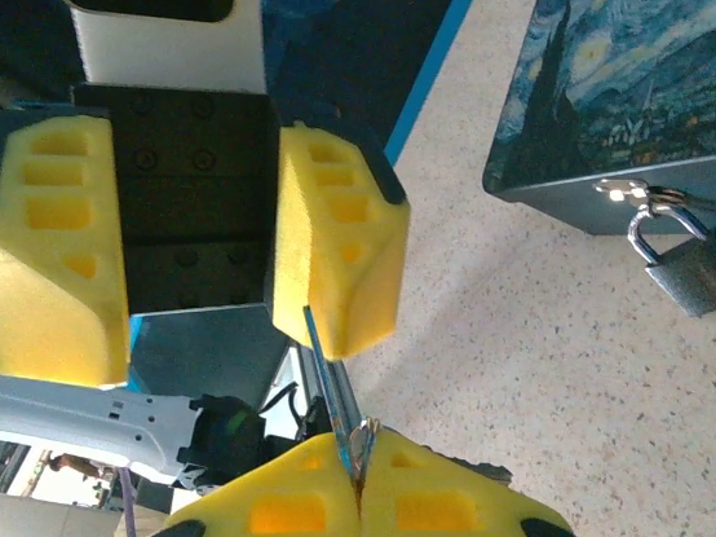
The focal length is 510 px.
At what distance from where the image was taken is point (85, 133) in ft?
0.360

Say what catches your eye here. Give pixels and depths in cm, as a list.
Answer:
- blue swirl-painted tin (642,76): 19.1 cm
- key (361,443): 8.5 cm
- padlock (703,272): 19.9 cm

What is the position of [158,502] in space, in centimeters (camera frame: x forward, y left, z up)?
(320.6, 128.8, -151.0)

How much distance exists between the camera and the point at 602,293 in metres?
0.271

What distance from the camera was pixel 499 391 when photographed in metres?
0.321

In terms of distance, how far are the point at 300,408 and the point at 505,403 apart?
0.407 metres

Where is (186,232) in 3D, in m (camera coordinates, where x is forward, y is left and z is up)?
(0.154, 0.052, 0.011)

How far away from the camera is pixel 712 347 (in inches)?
8.22

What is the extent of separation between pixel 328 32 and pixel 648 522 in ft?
2.063

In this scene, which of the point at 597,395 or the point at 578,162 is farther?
the point at 597,395

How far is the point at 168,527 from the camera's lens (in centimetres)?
6.1

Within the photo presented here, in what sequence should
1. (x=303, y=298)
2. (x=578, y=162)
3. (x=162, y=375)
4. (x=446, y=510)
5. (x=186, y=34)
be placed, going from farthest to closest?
(x=162, y=375) → (x=578, y=162) → (x=186, y=34) → (x=303, y=298) → (x=446, y=510)

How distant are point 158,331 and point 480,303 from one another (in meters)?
0.560

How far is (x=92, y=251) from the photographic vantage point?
0.085 metres

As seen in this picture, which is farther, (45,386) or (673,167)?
(45,386)

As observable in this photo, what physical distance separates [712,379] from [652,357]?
0.097 feet

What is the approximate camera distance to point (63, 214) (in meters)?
0.094

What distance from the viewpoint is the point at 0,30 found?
0.584 ft
